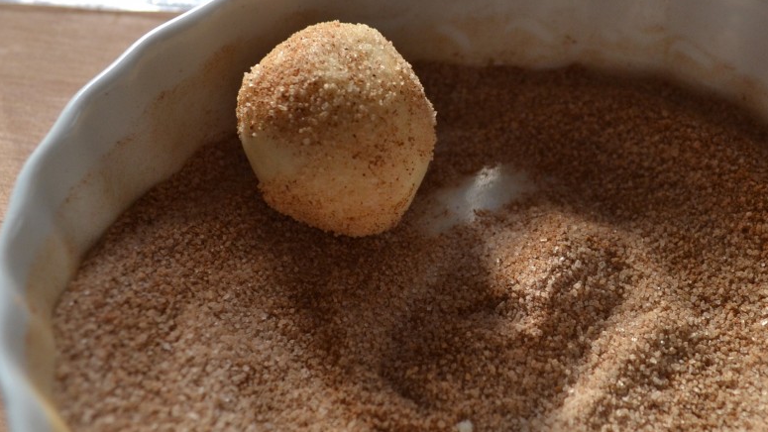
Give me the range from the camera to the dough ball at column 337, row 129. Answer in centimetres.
roughly 18.6cm
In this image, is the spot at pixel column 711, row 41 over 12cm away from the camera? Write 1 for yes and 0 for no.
1
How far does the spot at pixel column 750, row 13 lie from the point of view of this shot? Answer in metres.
roughly 0.202m
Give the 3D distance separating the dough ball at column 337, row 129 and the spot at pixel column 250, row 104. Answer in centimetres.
roughly 1.6cm
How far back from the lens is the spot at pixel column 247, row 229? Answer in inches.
roughly 7.7in
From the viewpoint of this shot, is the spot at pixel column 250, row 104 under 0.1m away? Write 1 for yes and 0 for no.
0
